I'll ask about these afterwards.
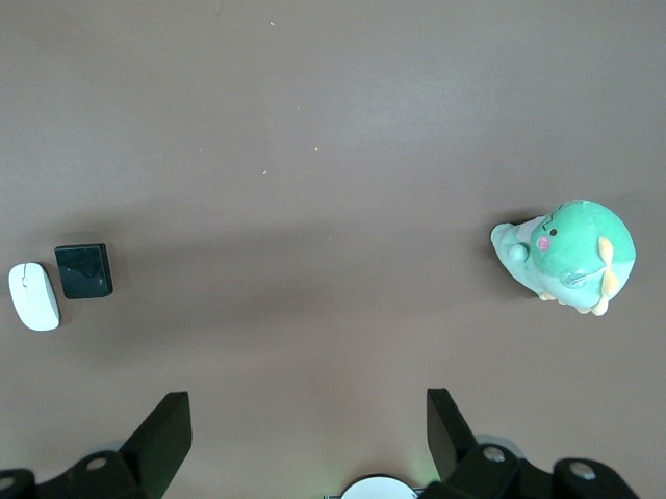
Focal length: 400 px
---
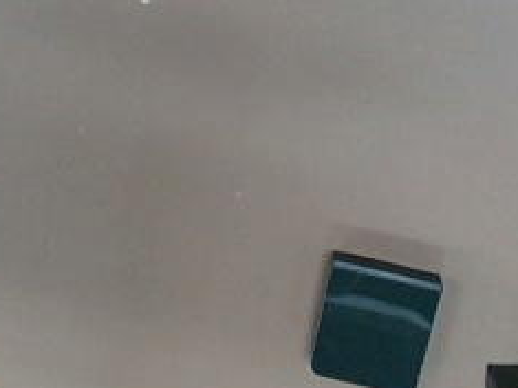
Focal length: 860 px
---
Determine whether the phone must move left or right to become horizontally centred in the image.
Left.
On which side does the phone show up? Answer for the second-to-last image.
Left.
